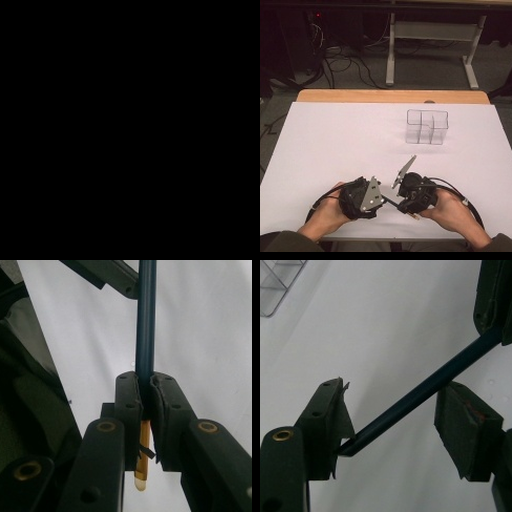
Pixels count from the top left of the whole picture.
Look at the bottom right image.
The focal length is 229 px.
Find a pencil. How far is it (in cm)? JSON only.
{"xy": [419, 393], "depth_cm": 9.6}
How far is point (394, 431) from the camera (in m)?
0.207
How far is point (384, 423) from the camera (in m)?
0.097
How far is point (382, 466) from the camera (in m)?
0.180
